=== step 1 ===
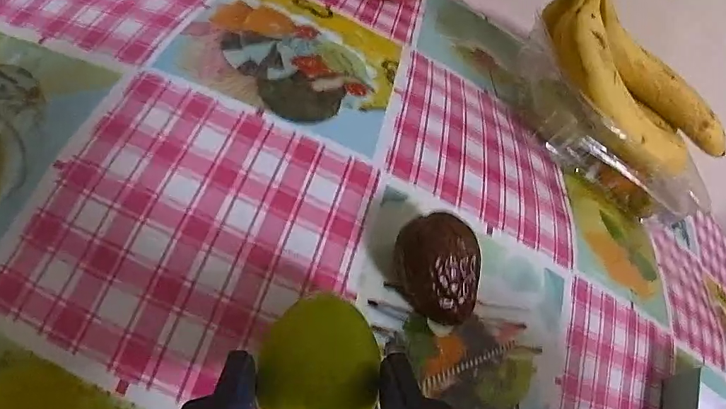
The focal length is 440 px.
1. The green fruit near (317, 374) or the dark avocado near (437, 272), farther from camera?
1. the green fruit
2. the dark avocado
2
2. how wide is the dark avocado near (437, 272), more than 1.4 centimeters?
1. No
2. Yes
2
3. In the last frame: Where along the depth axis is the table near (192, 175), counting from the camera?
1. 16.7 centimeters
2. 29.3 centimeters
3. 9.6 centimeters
1
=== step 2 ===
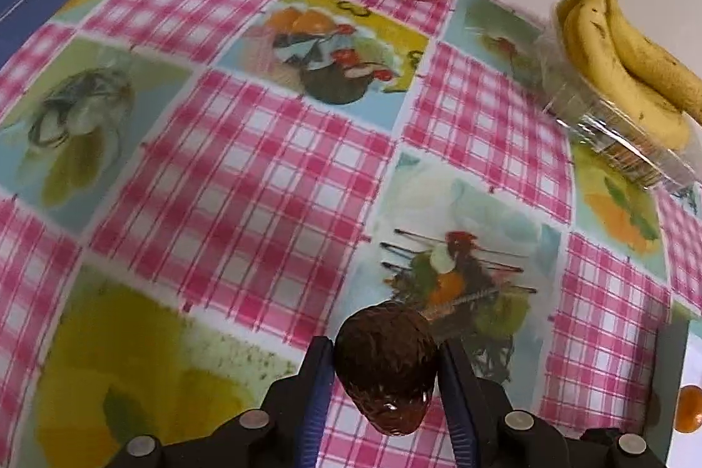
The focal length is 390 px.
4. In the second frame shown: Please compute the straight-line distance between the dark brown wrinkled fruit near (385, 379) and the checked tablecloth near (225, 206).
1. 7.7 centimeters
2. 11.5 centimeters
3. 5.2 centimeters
2
